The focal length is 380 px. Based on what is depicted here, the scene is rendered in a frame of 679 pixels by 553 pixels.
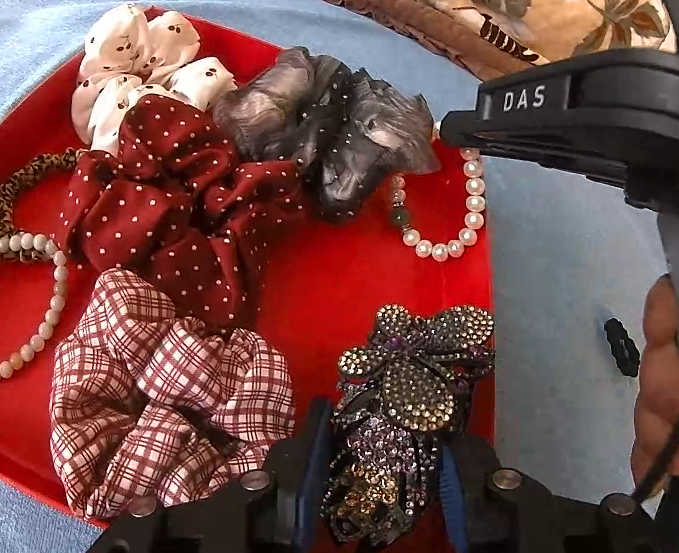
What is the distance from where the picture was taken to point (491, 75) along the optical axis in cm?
39.6

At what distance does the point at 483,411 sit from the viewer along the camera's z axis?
136 millimetres

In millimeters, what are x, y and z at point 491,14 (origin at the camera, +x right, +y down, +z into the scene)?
(158, -300, 331)

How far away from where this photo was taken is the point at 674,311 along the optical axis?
0.243 ft

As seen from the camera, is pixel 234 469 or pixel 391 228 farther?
pixel 391 228

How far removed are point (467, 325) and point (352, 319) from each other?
0.066m

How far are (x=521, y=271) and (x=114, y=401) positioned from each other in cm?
24.9

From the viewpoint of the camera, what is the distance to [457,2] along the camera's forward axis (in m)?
0.328

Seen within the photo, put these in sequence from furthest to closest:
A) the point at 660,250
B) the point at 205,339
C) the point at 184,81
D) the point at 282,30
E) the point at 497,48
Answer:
the point at 660,250
the point at 497,48
the point at 282,30
the point at 184,81
the point at 205,339

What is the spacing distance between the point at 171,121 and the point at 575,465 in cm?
28.1

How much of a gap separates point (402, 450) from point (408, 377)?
0.020 metres

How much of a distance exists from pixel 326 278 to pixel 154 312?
82mm

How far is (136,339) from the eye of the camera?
97 millimetres

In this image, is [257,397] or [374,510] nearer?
[374,510]

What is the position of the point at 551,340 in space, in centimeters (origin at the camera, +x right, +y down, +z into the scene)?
(14.2, 4.1, 22.6)

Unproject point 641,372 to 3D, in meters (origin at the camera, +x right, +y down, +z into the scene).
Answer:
(0.089, 0.027, 0.084)

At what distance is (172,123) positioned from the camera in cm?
13.1

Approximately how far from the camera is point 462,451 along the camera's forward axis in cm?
8.1

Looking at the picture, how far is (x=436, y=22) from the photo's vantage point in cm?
35.2

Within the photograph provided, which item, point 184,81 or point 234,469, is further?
point 184,81

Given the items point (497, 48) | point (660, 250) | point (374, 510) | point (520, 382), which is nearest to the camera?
point (374, 510)

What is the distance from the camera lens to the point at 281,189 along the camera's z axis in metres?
0.148

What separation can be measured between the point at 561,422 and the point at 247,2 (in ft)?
1.337
